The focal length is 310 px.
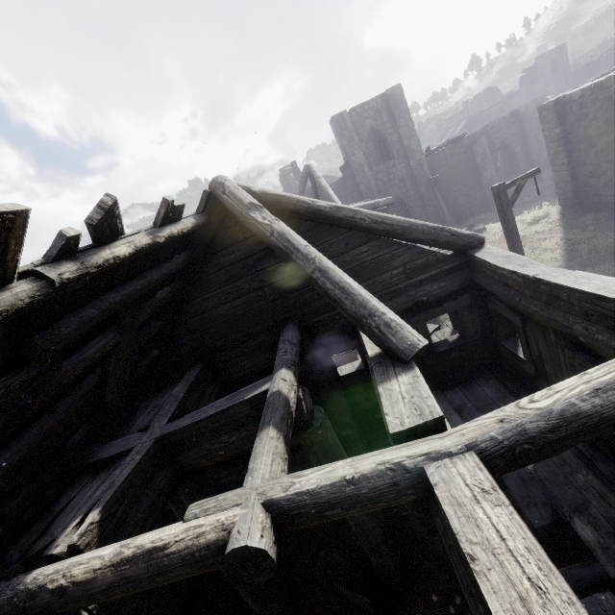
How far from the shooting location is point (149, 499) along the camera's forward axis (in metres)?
4.20

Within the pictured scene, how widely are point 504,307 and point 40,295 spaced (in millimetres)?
6686

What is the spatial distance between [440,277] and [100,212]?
19.7ft

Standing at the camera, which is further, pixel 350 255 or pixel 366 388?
pixel 366 388

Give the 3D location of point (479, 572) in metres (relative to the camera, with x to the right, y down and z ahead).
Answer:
(0.93, 1.43, 1.66)

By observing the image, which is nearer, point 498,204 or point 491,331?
point 491,331

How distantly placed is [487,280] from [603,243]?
12.1 metres

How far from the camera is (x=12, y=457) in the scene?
3256 mm

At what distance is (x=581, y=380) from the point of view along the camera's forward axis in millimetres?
2318

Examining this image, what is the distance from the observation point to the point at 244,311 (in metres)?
6.83

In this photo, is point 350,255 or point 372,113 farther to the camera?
point 372,113

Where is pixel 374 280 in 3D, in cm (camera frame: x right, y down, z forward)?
(141, -58, 649)

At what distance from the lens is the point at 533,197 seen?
972 inches

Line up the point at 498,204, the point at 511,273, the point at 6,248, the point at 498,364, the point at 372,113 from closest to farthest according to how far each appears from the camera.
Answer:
the point at 6,248 < the point at 511,273 < the point at 498,364 < the point at 498,204 < the point at 372,113

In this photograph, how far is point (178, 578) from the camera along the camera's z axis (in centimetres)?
262

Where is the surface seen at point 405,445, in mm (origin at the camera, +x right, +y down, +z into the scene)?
(820, 1147, 2559)

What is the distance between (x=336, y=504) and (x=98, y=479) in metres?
4.11

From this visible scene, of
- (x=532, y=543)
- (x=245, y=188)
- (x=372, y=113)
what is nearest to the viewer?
(x=532, y=543)

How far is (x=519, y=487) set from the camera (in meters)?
4.81

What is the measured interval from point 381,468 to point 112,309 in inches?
136

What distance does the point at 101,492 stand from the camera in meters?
3.90

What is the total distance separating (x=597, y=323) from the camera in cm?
354

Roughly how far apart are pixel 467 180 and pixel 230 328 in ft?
91.2
